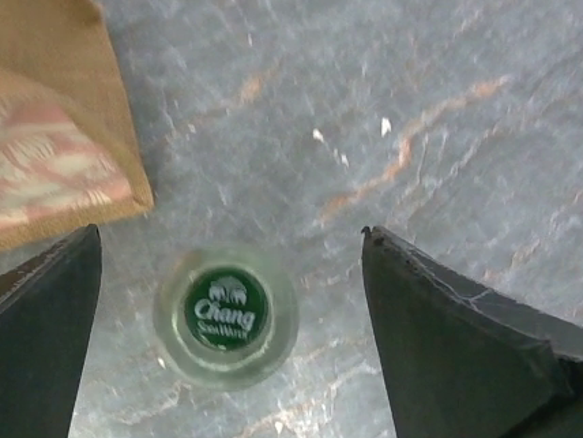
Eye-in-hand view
Question: Does the point at (169, 36) appear closer to the camera than the point at (425, 287) in this picture?
Answer: No

Question: Looking at this photo, is the point at (421, 93) farther from the camera than the point at (12, 288)?
Answer: Yes

Question: depth of the point at (53, 321)
Answer in a sentence.
Answer: The camera is 107 millimetres from the point at (53, 321).

Question: Looking at this photo, is the point at (510, 0) or the point at (363, 401) farther from where the picture was taken? Answer in a sentence.
Answer: That would be the point at (510, 0).

